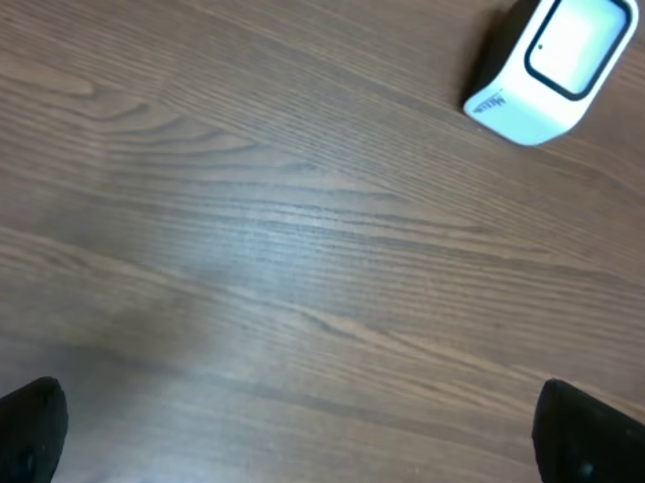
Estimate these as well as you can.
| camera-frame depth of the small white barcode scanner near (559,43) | 0.37m |
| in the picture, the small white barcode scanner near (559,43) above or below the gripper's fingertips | above |
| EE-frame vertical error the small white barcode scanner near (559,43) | up: 0.06m |
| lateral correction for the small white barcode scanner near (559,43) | right |
